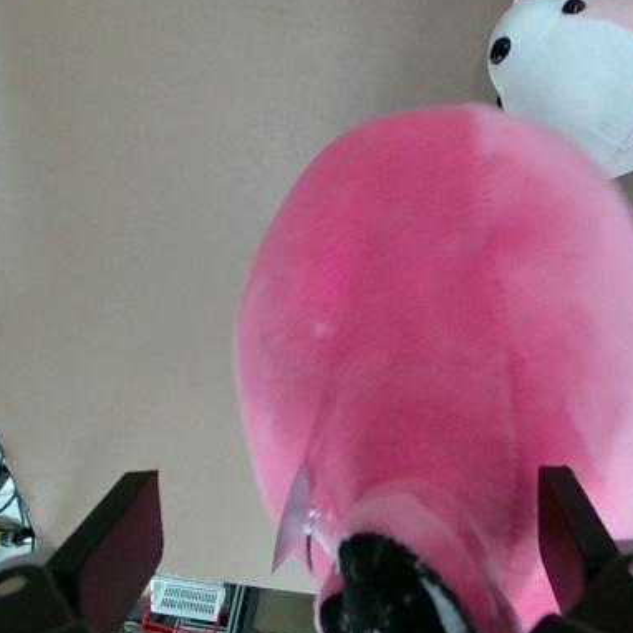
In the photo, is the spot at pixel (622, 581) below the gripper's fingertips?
Yes

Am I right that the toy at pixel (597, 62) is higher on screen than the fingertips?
Yes

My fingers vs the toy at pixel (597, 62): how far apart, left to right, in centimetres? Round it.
Right by 11 cm

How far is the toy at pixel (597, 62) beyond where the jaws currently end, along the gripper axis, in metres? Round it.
Around 0.17 m

